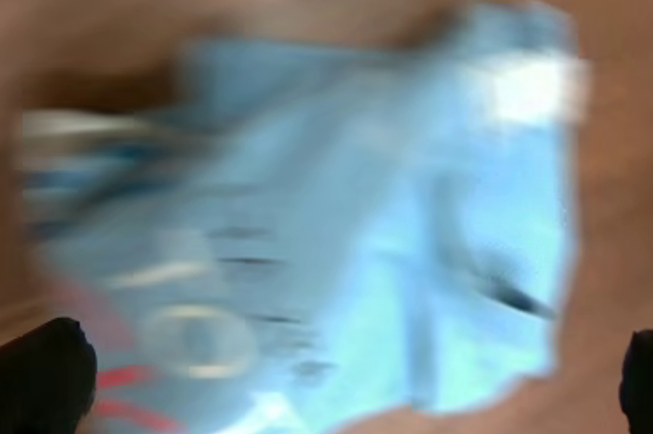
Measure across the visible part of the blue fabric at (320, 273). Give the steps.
Physical size ≈ 17.7 cm
Endpoints: (289, 44), (341, 426)
Apparent size = √((341 - 289)² + (426 - 44)²) = 386 px
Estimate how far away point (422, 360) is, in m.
0.262
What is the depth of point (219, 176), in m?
0.219
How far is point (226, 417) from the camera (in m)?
0.236
